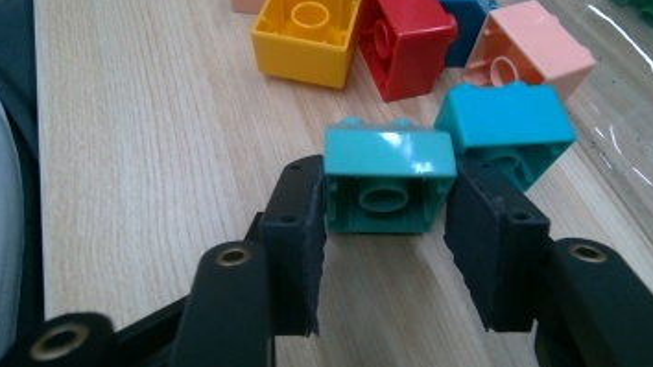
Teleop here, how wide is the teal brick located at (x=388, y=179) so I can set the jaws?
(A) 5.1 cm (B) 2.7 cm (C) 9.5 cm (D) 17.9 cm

B

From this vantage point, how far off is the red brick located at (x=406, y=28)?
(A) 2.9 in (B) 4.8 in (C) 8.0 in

B

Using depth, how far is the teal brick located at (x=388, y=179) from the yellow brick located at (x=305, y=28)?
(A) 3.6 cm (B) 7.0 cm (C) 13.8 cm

B

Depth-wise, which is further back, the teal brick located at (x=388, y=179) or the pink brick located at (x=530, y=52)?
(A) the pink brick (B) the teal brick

A

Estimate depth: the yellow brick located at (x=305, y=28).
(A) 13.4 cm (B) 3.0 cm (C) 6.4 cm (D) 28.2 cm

A

